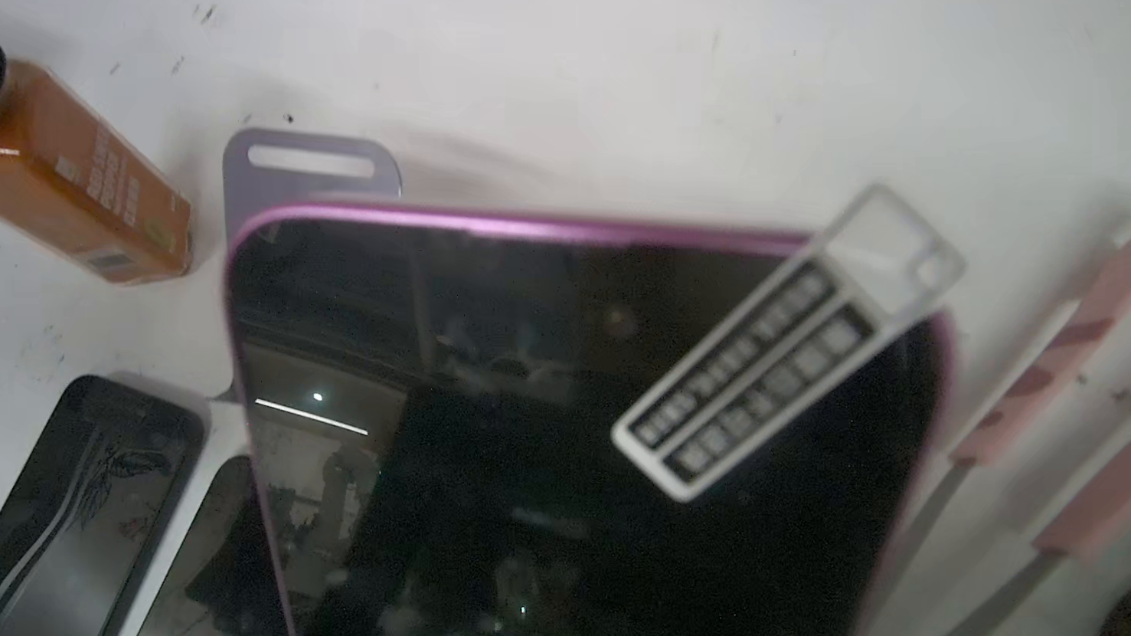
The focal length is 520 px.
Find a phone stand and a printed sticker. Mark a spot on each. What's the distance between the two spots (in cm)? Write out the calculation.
Phone stand: pixel (312, 162), depth: about 16.1 cm
Printed sticker: pixel (779, 353), depth: about 4.5 cm
Difference across the image: about 10.8 cm
Depth difference = 16.1 - 4.5 = 11.6 cm
Straight-line distance = sqrt(difference across the image^2 + depth difference^2) = sqrt(10.8^2 + 11.6^2) = 15.8 cm
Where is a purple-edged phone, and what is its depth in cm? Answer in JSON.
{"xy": [588, 568], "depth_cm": 5.8}
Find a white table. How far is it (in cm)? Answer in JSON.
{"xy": [588, 50], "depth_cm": 27.1}
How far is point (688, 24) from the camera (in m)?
0.27
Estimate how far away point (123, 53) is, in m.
0.30
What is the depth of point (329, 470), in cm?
6.1
